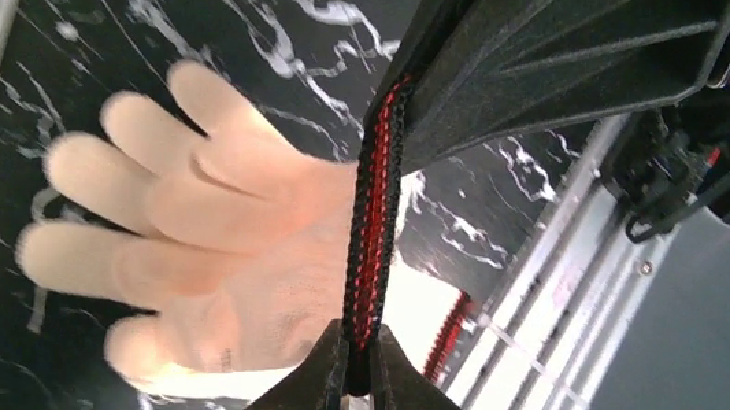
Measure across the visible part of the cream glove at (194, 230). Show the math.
Physical size ≈ 13.2 cm
Opposite edges: (110, 362), (266, 120)
Size in the image = sqrt((266 - 110)^2 + (362 - 120)^2) = 288 px
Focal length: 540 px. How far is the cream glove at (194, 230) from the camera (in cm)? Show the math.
Distance from the camera = focal length * physical size / size in the image = 540 * 13.2 / 288 = 24.8 cm
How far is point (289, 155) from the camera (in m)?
0.262
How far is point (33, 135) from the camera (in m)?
0.236
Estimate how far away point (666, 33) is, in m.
0.113
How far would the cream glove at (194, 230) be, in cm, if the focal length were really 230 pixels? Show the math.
Distance from the camera = focal length * physical size / size in the image = 230 * 13.2 / 288 = 10.5 cm
